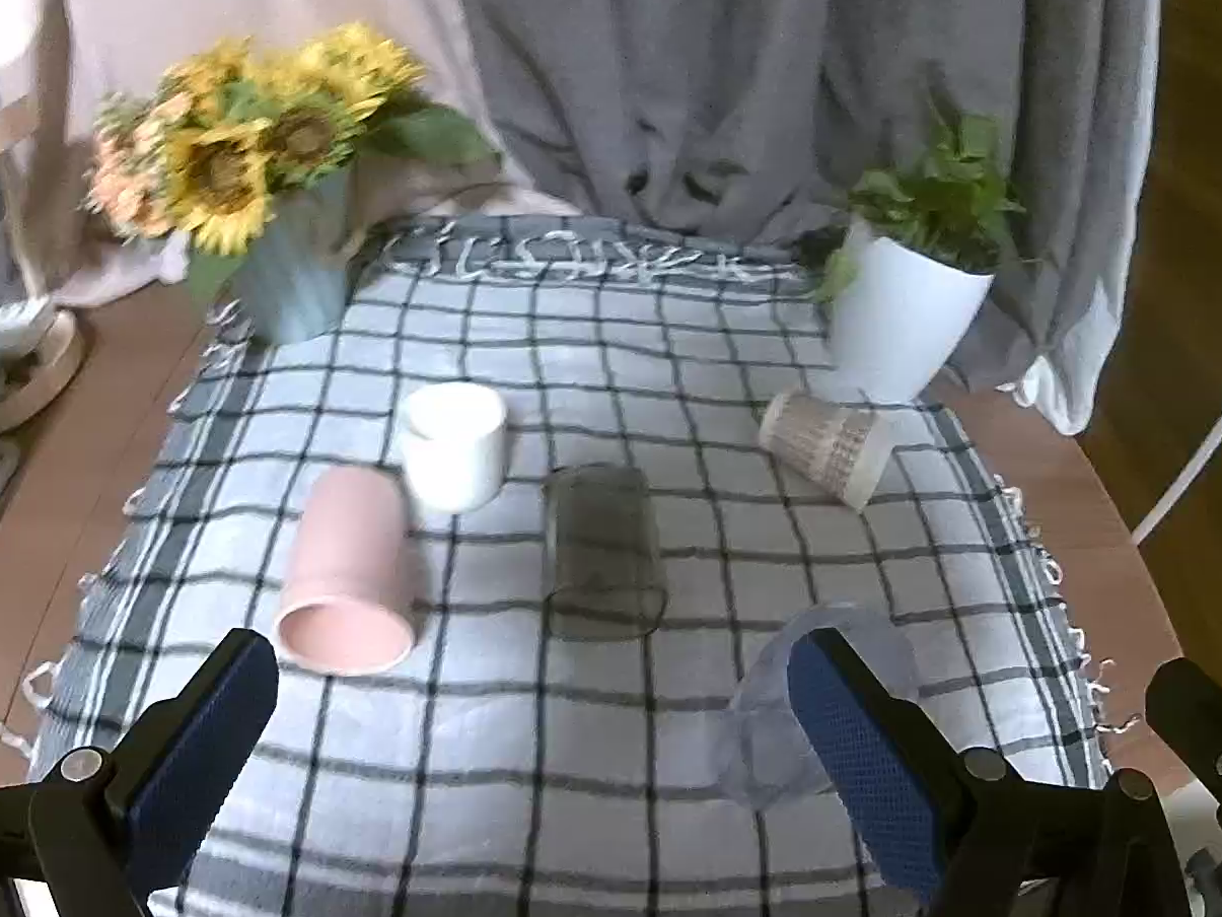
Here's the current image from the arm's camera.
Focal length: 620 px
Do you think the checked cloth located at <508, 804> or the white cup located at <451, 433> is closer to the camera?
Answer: the checked cloth
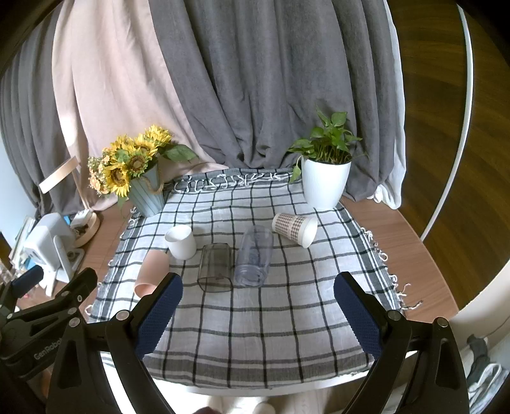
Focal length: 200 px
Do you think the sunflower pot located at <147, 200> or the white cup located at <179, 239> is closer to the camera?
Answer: the white cup
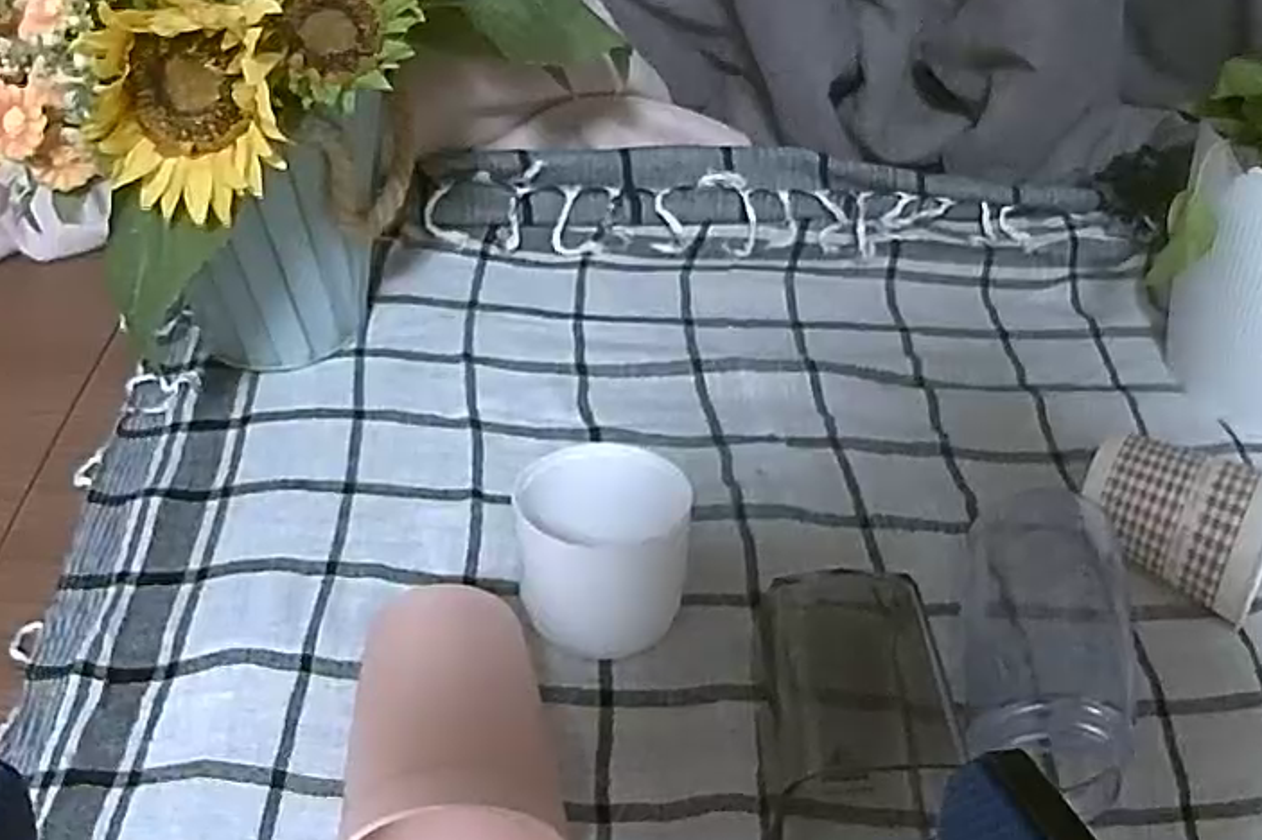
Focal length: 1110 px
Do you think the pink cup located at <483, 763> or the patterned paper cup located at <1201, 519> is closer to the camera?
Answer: the pink cup
